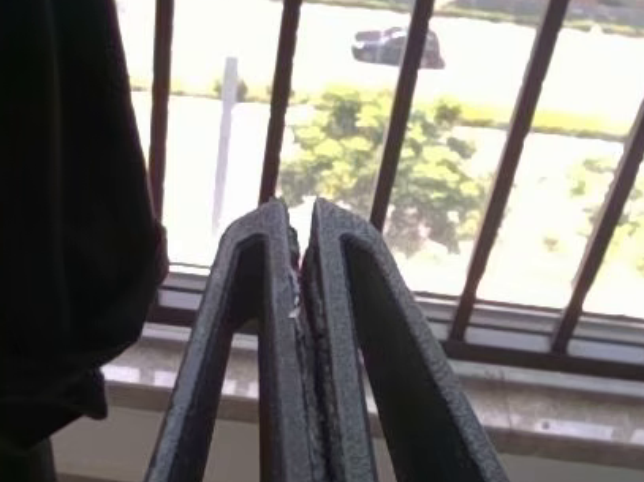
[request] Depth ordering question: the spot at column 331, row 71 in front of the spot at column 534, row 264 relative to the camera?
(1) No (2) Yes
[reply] (2) Yes
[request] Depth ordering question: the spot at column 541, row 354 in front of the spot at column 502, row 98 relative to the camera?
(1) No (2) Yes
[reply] (1) No
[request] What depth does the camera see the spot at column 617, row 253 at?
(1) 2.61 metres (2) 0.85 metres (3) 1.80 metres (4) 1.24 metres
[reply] (4) 1.24 metres
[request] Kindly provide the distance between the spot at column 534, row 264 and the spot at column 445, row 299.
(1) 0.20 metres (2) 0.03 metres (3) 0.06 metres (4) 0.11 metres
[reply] (4) 0.11 metres
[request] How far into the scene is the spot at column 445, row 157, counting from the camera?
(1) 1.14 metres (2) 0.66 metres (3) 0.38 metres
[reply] (1) 1.14 metres
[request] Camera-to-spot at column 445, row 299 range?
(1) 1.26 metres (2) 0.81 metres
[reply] (1) 1.26 metres
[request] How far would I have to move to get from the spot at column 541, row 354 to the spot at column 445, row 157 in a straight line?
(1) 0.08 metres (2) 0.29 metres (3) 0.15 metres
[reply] (2) 0.29 metres
